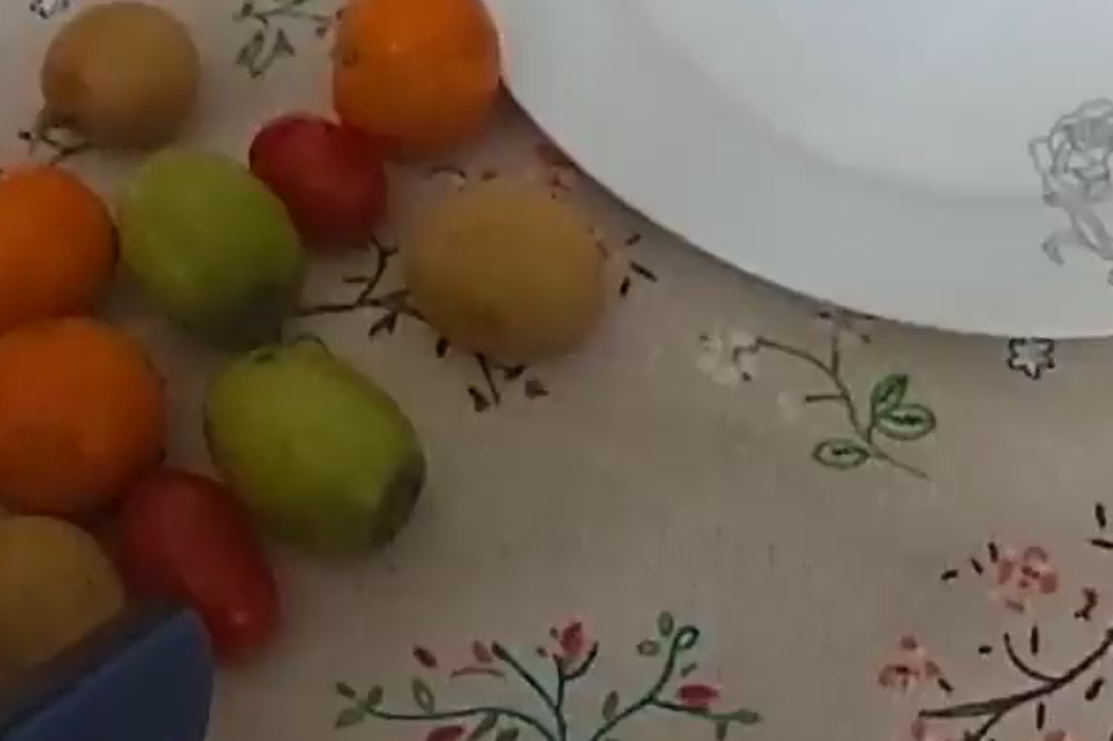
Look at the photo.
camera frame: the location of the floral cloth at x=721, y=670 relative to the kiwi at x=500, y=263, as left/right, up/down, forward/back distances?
33 millimeters right; 60 millimeters down; 14 millimeters back
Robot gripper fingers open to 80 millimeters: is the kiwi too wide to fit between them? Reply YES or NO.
NO
